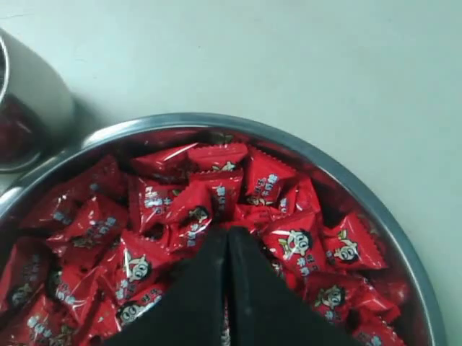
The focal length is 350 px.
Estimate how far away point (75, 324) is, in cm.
18.4
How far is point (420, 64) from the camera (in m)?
0.229
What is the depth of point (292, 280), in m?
0.168
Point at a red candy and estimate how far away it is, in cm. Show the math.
Location: (351, 250)
Edge pixels: (330, 260), (372, 238)
Span in the image = sqrt((372 - 330)^2 + (260 - 238)^2) = 47 px
True span ≈ 2.4 cm
Depth = focal length * true span / span in the image = 350 * 2.4 / 47 = 17.9 cm
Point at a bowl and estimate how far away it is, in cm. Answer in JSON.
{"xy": [141, 136], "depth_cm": 18.3}
